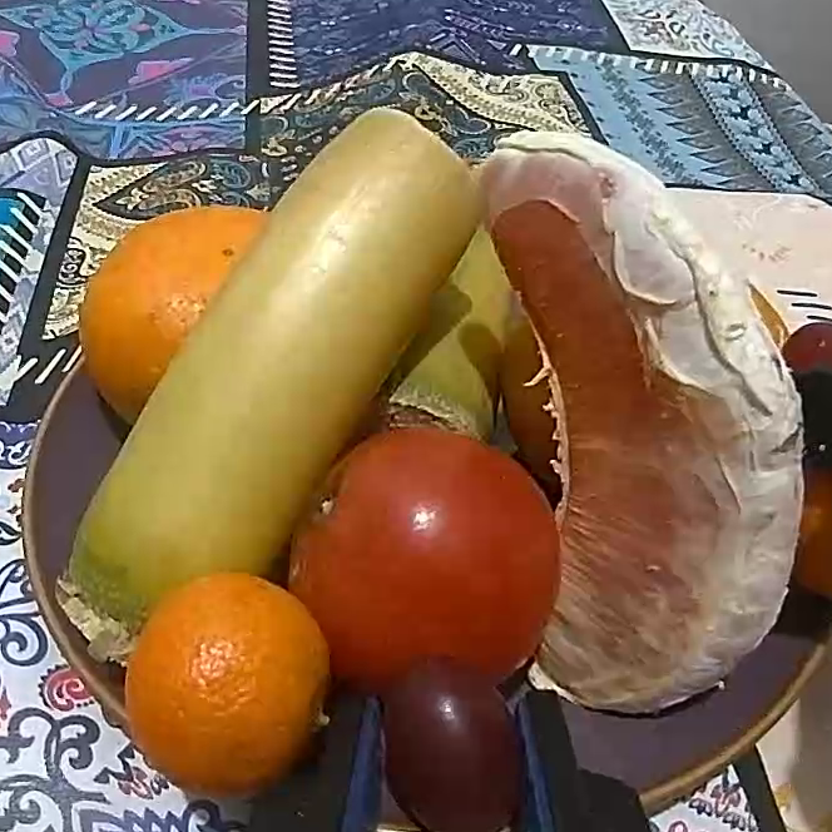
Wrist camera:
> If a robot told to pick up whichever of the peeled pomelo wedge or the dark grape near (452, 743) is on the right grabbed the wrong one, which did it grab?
the dark grape
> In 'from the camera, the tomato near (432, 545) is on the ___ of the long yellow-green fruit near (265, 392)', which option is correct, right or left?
right
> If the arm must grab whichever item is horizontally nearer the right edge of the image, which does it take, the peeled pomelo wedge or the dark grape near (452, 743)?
the peeled pomelo wedge
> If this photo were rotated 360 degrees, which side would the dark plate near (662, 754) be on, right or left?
right
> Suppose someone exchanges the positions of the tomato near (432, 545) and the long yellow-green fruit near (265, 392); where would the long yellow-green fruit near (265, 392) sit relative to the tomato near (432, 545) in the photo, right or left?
right
